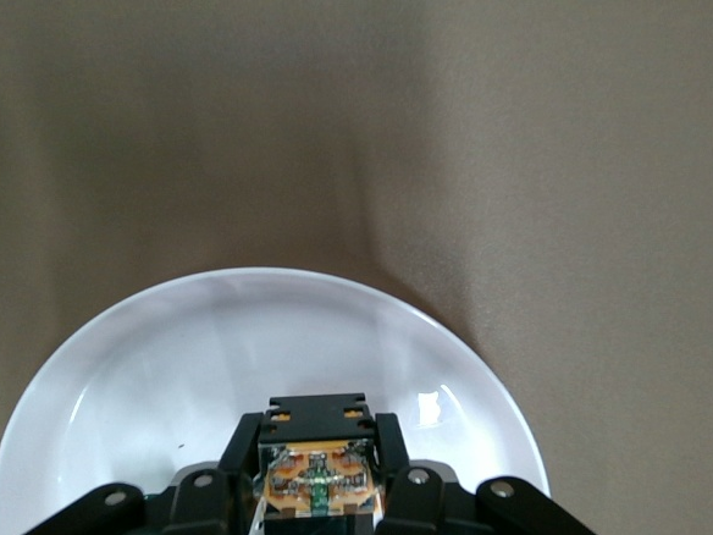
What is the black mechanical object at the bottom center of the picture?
A robot gripper
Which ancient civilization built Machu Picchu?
The Inca
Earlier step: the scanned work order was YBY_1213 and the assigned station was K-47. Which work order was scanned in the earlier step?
The scanned work order was YBY_1213.
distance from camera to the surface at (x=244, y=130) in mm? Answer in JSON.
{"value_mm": 150}
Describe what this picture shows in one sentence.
A black robotic gripper with a clear-covered, amber-colored part in the middle is held over a shiny white plate on a plain brownish surface.
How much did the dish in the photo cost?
I can't tell its price from the photo.
